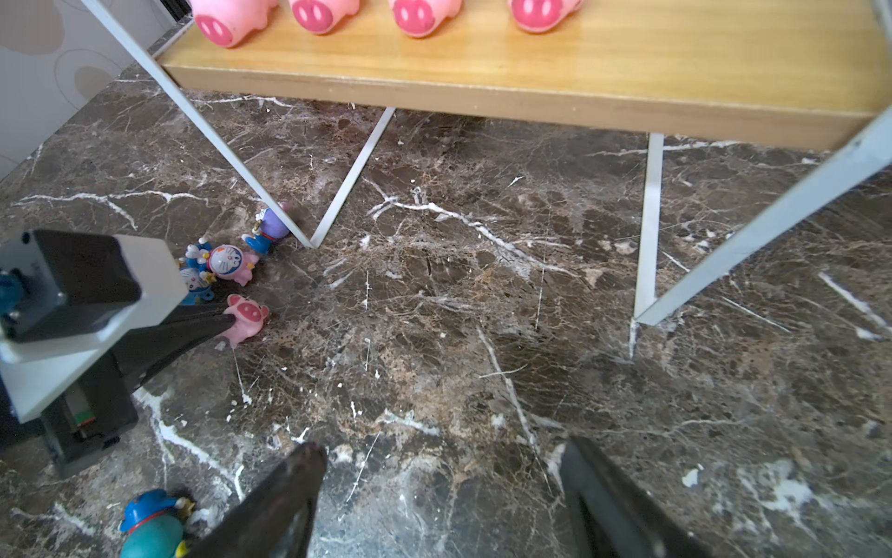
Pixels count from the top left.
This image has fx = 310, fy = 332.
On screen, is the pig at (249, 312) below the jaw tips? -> No.
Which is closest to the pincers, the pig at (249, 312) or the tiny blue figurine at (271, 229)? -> The jaws are nearer to one of the pig at (249, 312) and the tiny blue figurine at (271, 229), namely the pig.
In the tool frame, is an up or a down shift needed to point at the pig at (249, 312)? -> To aim directly at the pig at (249, 312), the end effector must shift, in its own frame, down.
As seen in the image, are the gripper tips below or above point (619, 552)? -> In the image, the gripper tips are above point (619, 552).
